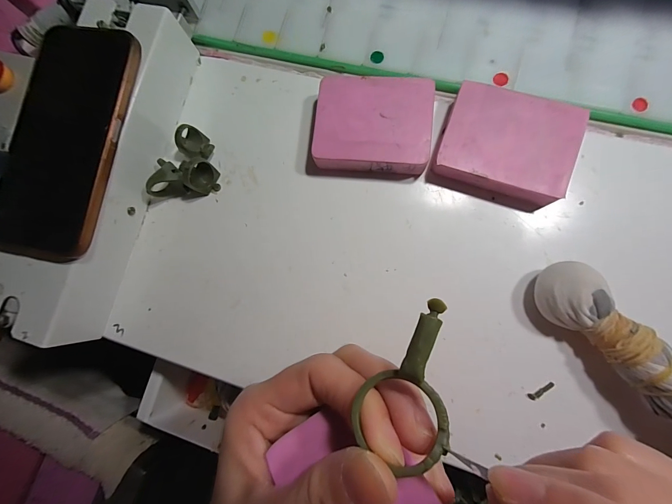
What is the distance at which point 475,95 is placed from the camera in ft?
0.71

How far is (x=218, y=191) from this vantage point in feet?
0.82

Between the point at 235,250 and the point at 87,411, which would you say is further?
the point at 87,411

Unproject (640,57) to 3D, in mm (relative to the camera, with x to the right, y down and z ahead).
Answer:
(221, -141, 219)

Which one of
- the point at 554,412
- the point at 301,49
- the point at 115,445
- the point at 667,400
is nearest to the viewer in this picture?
the point at 667,400

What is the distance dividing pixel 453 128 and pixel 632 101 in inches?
5.19

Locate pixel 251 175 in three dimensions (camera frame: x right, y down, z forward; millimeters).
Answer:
(-69, -63, 248)

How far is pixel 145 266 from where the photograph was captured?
0.25m

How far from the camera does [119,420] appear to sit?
0.34 m

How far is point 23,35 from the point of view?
25.4 cm

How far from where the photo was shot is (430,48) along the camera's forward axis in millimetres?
237

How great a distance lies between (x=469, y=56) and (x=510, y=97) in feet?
0.16

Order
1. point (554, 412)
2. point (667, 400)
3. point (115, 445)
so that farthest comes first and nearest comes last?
point (115, 445) → point (554, 412) → point (667, 400)

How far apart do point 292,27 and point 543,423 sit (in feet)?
1.16

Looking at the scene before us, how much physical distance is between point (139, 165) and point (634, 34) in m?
0.38

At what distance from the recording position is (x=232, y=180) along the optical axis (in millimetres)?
249

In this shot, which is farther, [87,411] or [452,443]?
[87,411]

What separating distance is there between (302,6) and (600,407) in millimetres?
374

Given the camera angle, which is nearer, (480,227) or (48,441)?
(480,227)

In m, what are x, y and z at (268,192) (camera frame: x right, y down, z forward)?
(-0.055, -0.048, 0.245)

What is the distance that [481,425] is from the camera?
0.20 meters

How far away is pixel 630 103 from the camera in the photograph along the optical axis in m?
0.22

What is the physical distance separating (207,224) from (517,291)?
241 millimetres
